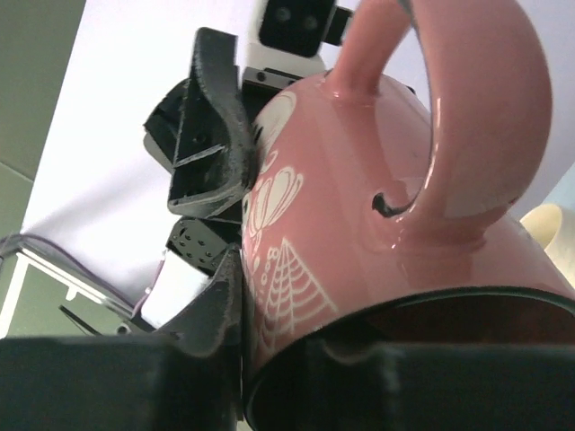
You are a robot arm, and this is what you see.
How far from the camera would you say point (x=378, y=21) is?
10.0 cm.
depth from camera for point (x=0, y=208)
100.6 cm.
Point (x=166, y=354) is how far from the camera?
3.7 cm.
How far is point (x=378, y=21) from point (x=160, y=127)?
22.7 cm.
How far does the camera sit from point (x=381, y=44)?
10.6 cm.
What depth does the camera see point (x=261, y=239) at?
10.9 cm.
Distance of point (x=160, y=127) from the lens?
29.1 cm.
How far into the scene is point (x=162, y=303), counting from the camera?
46.4 cm.
